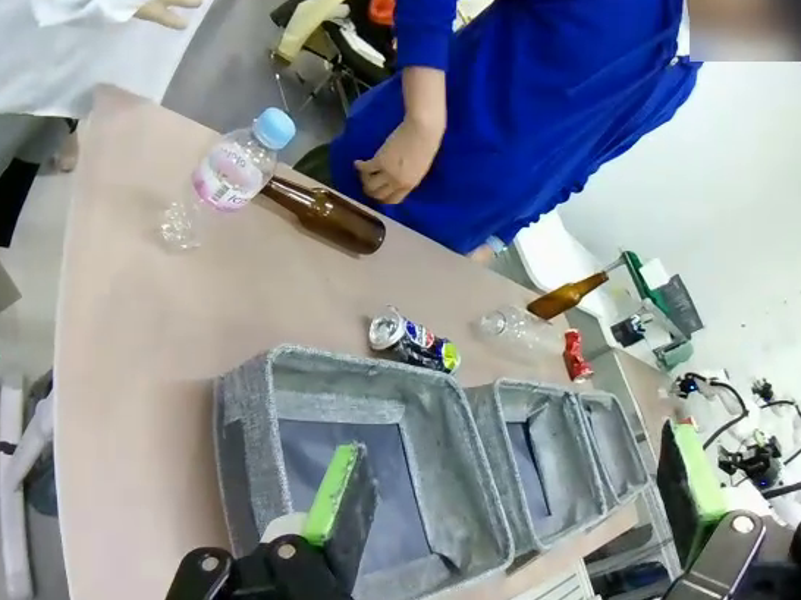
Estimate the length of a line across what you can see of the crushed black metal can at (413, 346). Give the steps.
Physical size ≈ 12.6 cm
Edges: (371, 321), (453, 370)
Apparent size = √((453 − 371)² + (370 − 321)²) = 96 px
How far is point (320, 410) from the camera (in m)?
0.51
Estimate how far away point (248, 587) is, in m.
0.09
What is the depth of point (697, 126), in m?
2.85
